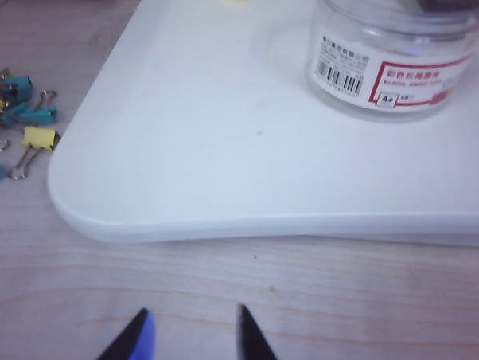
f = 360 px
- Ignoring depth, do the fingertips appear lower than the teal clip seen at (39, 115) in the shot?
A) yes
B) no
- A
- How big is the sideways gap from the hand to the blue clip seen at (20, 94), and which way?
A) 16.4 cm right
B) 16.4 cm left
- B
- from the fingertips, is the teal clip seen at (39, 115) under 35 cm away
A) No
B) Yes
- B
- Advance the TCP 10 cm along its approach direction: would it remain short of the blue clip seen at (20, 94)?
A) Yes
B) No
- A
